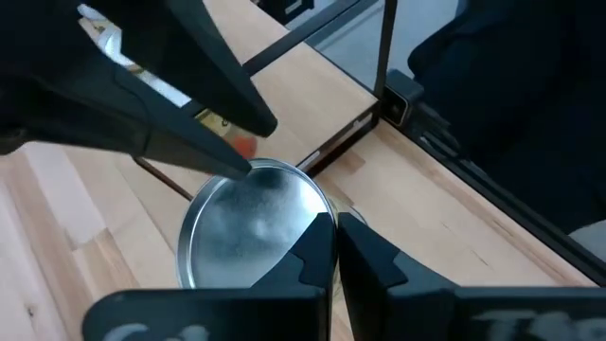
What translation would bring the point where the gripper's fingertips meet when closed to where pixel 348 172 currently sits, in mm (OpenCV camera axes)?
(37, -20, 227)

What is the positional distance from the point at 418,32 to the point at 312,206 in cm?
132.3

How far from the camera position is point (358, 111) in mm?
315

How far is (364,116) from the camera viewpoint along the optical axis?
318 millimetres

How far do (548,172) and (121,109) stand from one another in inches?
24.62

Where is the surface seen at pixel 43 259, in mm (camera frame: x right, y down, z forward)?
(-290, 95, 335)

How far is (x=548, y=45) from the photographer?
571mm

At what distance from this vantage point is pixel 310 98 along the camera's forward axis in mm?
328

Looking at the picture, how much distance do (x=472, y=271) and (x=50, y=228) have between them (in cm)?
45.3

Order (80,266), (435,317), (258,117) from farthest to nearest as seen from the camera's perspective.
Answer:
1. (80,266)
2. (258,117)
3. (435,317)

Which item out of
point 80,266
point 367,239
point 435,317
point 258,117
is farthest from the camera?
point 80,266

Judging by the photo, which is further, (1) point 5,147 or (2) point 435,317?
(1) point 5,147

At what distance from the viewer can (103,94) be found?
0.081 m

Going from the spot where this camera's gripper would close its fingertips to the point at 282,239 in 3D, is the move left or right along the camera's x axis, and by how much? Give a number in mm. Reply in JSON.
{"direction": "left", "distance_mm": 19}

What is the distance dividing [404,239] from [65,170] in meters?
0.414

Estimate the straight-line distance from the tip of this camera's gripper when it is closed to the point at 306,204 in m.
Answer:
0.015

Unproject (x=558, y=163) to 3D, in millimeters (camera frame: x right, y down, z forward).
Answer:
(422, -17, 507)

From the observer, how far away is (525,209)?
0.294 m

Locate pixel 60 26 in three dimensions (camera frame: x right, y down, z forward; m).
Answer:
(-0.062, -0.037, 0.076)

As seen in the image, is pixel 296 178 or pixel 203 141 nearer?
pixel 203 141

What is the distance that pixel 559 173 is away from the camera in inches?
19.66

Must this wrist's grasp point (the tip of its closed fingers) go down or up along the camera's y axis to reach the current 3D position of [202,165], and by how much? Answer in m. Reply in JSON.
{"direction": "up", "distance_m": 0.022}

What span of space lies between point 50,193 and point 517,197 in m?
0.526

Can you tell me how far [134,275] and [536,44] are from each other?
2.483 ft

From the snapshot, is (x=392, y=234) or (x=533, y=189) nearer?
(x=392, y=234)

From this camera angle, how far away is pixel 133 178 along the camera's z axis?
1.201 ft

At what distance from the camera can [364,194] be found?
0.323 metres
